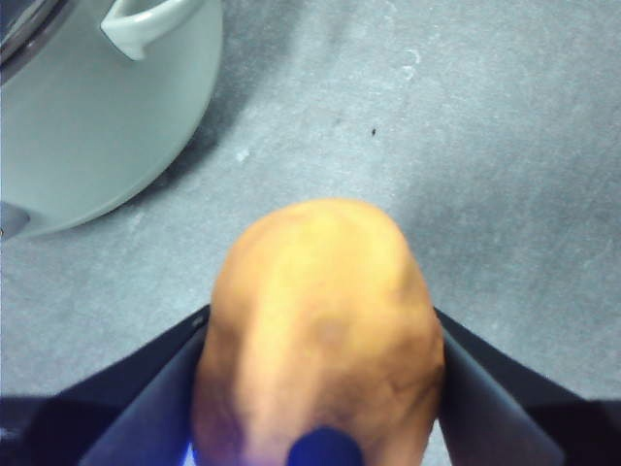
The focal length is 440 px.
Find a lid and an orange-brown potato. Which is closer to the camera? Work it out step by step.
Lid: at (22, 16), depth ≈ 15.7 cm
Orange-brown potato: at (324, 332), depth ≈ 8.5 cm
Comparison: 8.5 < 15.7
Answer: orange-brown potato
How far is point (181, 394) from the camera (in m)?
0.109
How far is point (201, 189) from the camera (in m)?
0.287
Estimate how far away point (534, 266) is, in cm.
25.5
